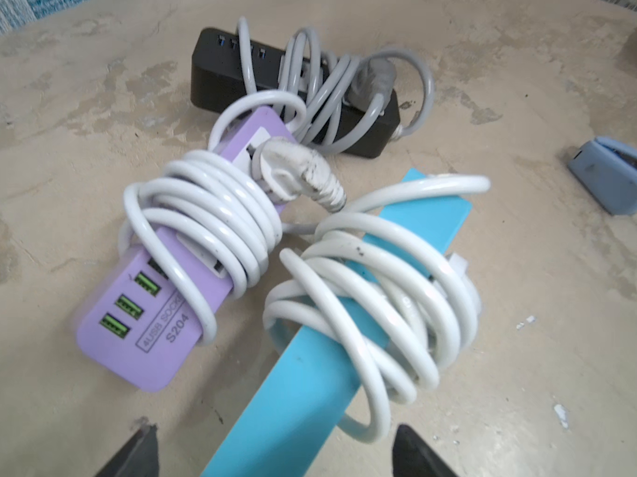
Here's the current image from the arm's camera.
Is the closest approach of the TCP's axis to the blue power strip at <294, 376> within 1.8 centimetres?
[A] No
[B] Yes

B

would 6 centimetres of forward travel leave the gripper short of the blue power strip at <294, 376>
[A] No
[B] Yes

A

